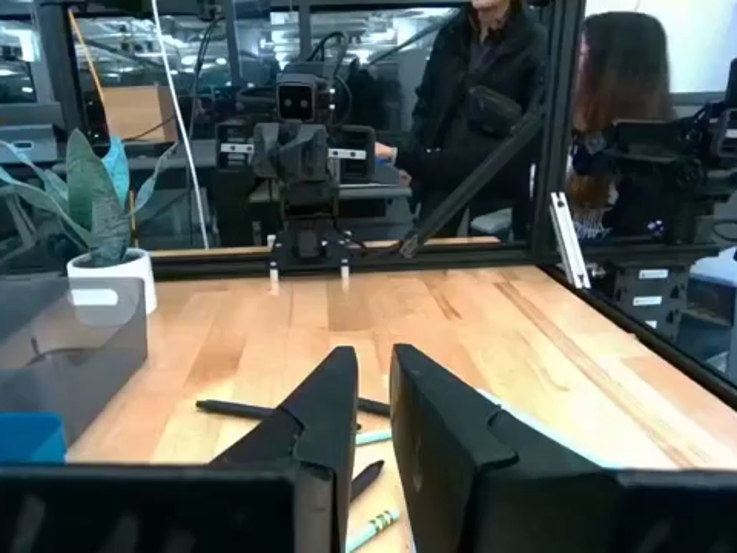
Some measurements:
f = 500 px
measured depth of the spot at (323, 79) = 22.9 in.
measured depth of the spot at (369, 486) = 13.3 in.
measured depth of the spot at (469, 264) = 31.0 in.
